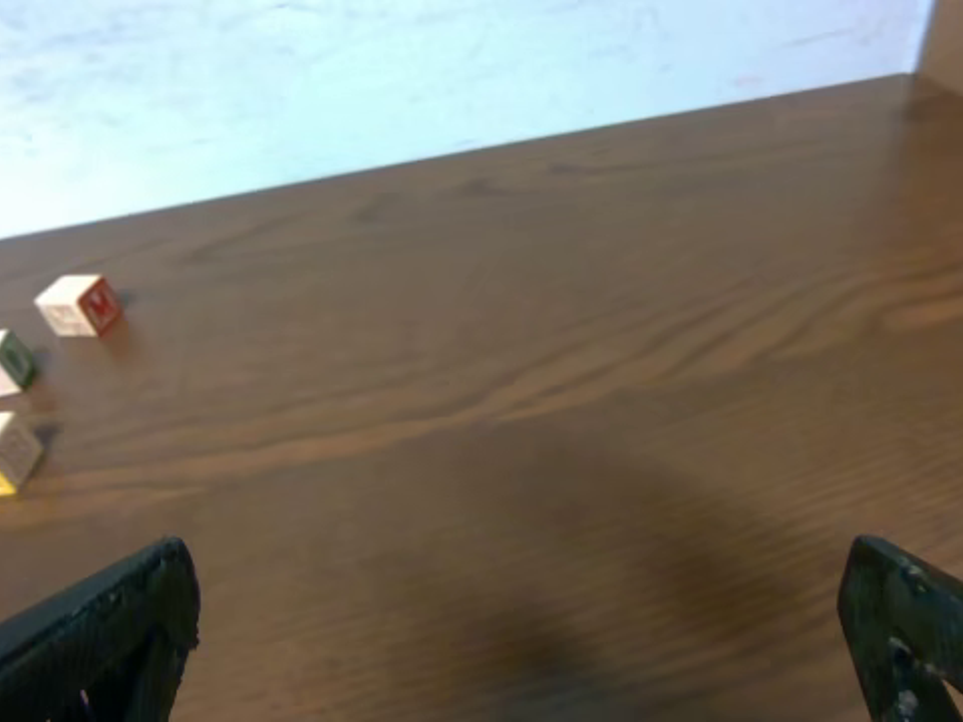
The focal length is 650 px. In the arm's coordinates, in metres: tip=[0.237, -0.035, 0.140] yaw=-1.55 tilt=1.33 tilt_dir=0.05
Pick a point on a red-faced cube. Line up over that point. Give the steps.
Red-faced cube: at (79, 303)
Going straight down, the gripper lands: below the image
Error right in the image: about -0.288 m
Error up in the image: about 0.286 m
Image right, in the arm's axes = (cos(yaw), sin(yaw)) = (cos(-1.55), sin(-1.55)) = (0.021, -1.000)
Image up, in the arm's axes = (-sin(yaw), cos(yaw)) = (1.000, 0.021)
Move = error right * image right + error up * image up = -0.288 * (0.021, -1.000) + 0.286 * (1.000, 0.021) = (0.280, 0.294) m
Goal = tip + move = (0.237, -0.035) + (0.280, 0.294) = (0.517, 0.259) m
Distance to move = sqrt(0.280^2 + 0.294^2) = 0.406 m
Already lined up (within 0.02 m)? 0.406 >= 0.02, so no
